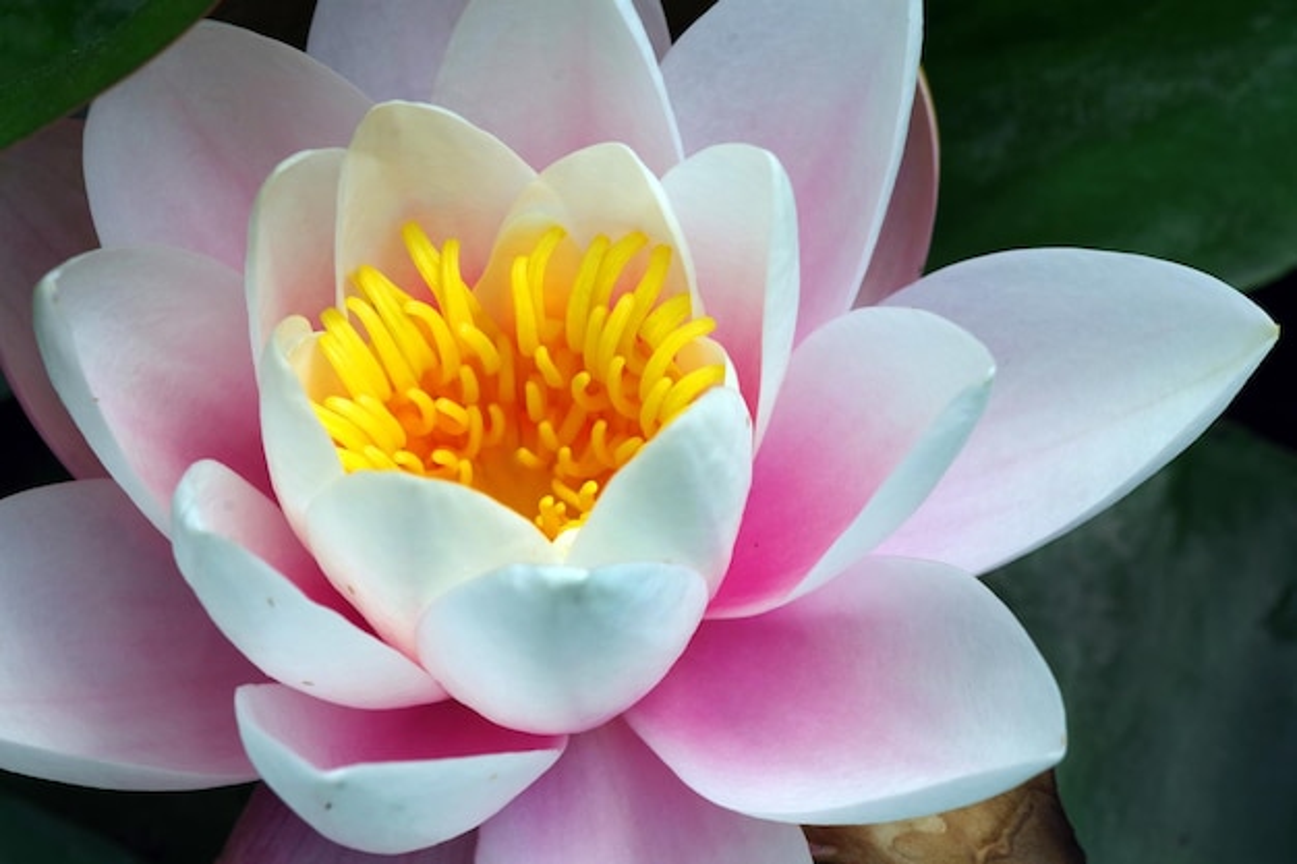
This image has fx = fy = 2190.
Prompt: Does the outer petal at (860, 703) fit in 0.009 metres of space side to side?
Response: No.

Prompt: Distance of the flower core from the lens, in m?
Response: 0.206

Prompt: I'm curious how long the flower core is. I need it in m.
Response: 0.037

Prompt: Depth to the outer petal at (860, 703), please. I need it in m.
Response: 0.179

